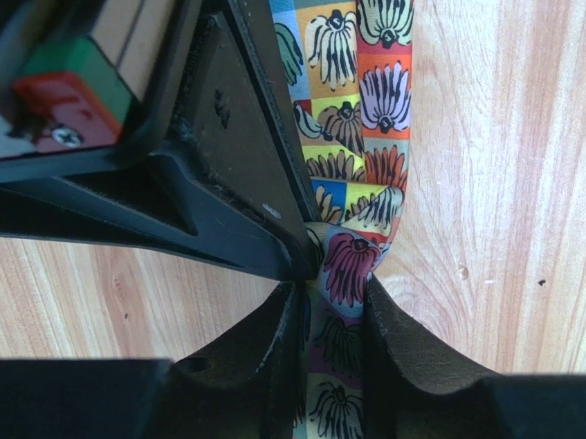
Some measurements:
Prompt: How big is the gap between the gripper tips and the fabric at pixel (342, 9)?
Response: 8.2 cm

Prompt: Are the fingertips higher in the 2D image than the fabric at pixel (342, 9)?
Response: no

